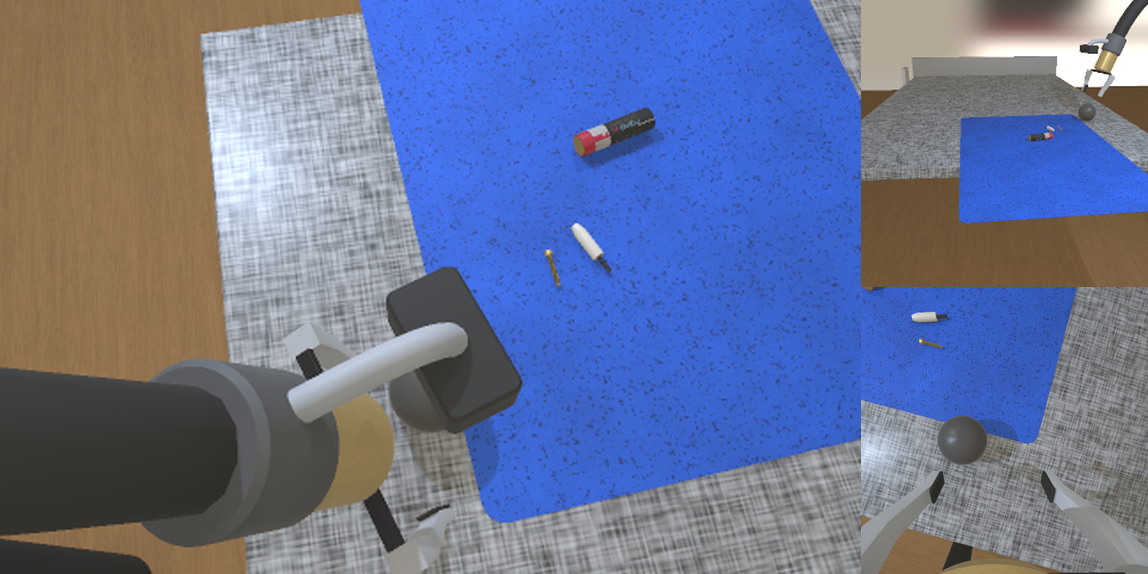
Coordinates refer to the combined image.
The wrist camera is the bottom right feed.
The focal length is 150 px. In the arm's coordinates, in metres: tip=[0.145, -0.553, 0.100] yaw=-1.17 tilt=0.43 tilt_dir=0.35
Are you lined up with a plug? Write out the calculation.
Plug: at (927, 316)
Going straight down, the gripper lands at: (991, 466)
Error right in the picture ~ -0.081 m
Error up in the picture ~ 0.193 m
Picture right, in the arm's axes = (cos(yaw), sin(yaw)) = (cos(-1.17), sin(-1.17)) = (0.390, -0.921)
Picture up, in the arm's axes = (-sin(yaw), cos(yaw)) = (0.921, 0.390)
Move = error right * picture right + error up * picture up = -0.081 * (0.390, -0.921) + 0.193 * (0.921, 0.390) = (0.146, 0.150) m
Goal = tip + move = (0.145, -0.553) + (0.146, 0.150) = (0.291, -0.403) m
Distance to move = sqrt(0.146**2 + 0.150**2) = 0.209 m
Lined up (within 0.02 m)? 0.209 >= 0.02, so no
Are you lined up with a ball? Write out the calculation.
Ball: at (962, 440)
Going straight down, the gripper lands at: (991, 466)
Error right in the picture ~ -0.029 m
Error up in the picture ~ 0.032 m
Picture right, in the arm's axes = (cos(yaw), sin(yaw)) = (cos(-1.17), sin(-1.17)) = (0.390, -0.921)
Picture up, in the arm's axes = (-sin(yaw), cos(yaw)) = (0.921, 0.390)
Move = error right * picture right + error up * picture up = -0.029 * (0.390, -0.921) + 0.032 * (0.921, 0.390) = (0.018, 0.039) m
Goal = tip + move = (0.145, -0.553) + (0.018, 0.039) = (0.163, -0.514) m
Distance to move = sqrt(0.018**2 + 0.039**2) = 0.043 m
Lined up (within 0.02 m)? 0.043 >= 0.02, so no
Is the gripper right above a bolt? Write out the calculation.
Bolt: at (929, 343)
Going straight down, the gripper lands at: (991, 466)
Error right in the picture ~ -0.081 m
Error up in the picture ~ 0.162 m
Picture right, in the arm's axes = (cos(yaw), sin(yaw)) = (cos(-1.17), sin(-1.17)) = (0.390, -0.921)
Picture up, in the arm's axes = (-sin(yaw), cos(yaw)) = (0.921, 0.390)
Move = error right * picture right + error up * picture up = -0.081 * (0.390, -0.921) + 0.162 * (0.921, 0.390) = (0.118, 0.138) m
Goal = tip + move = (0.145, -0.553) + (0.118, 0.138) = (0.263, -0.415) m
Distance to move = sqrt(0.118**2 + 0.138**2) = 0.182 m
Lined up (within 0.02 m)? 0.182 >= 0.02, so no
